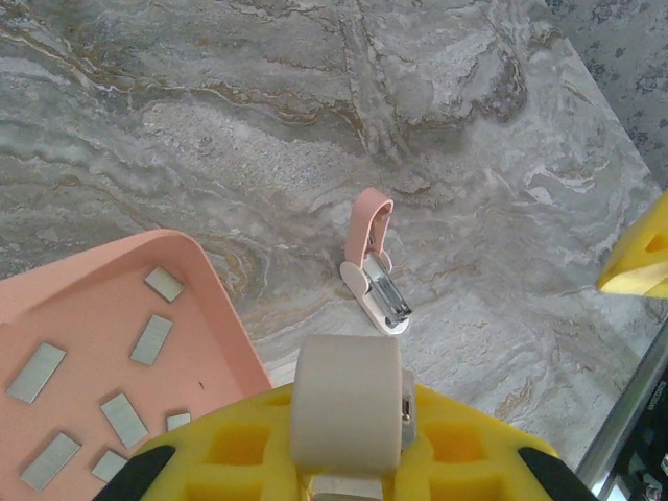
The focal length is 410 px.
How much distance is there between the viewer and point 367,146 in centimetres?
33.8

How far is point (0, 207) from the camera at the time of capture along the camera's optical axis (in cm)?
21.7

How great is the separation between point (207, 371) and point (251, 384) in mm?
27

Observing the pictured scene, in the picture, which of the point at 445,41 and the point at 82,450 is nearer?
the point at 82,450

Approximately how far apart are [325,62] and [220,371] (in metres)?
0.258

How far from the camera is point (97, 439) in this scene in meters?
0.207

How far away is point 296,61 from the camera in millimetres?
330

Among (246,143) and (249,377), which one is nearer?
(249,377)

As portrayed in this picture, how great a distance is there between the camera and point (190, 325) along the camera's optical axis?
0.241 m

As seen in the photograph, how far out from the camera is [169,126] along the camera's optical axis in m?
0.270

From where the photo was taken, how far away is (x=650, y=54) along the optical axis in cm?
52.7

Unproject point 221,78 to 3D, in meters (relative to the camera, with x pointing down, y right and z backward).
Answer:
(-0.125, -0.085, -0.296)

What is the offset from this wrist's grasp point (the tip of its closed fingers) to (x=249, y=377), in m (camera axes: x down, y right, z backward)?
(0.035, -0.051, -0.134)

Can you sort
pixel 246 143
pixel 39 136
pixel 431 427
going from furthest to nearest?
pixel 246 143 → pixel 39 136 → pixel 431 427

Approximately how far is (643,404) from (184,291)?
0.437 meters

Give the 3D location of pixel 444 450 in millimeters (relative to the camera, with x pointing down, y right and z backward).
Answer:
(34, 18, -70)

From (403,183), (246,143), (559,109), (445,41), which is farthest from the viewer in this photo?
(559,109)

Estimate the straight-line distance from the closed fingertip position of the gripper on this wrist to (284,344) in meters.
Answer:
0.177

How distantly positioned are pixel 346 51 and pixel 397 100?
0.061m

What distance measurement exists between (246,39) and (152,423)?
0.904 feet

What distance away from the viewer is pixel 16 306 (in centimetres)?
19.7

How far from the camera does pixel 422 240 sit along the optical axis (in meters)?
0.336

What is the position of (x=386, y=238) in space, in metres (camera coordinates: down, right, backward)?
(-0.010, 0.037, -0.322)

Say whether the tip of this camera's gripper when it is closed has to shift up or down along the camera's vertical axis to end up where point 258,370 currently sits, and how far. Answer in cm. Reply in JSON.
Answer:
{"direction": "down", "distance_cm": 2.8}

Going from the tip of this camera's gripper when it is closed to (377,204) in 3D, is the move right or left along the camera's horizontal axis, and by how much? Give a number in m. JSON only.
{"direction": "right", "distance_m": 0.021}

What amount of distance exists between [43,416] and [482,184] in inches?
14.48
